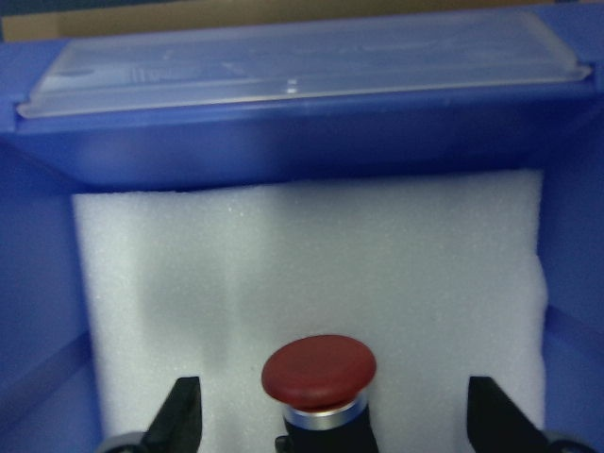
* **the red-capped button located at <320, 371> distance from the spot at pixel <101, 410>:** 4 inches.
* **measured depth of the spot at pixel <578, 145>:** 6 inches.
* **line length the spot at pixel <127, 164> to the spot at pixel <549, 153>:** 6 inches.
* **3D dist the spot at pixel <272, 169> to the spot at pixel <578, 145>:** 4 inches.
